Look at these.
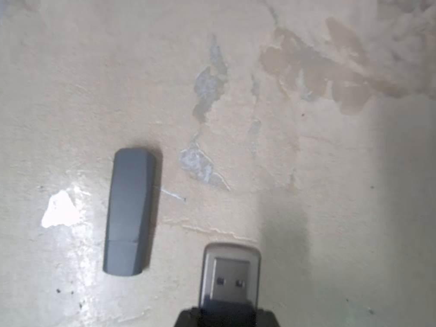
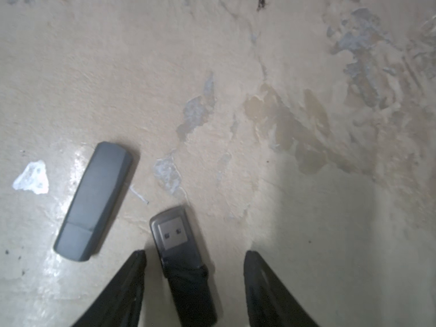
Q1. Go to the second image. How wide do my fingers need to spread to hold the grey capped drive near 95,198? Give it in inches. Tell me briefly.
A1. It's about 0.8 in across.

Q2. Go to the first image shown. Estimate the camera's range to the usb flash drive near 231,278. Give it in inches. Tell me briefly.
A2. Roughly 3.7 in from the viewpoint.

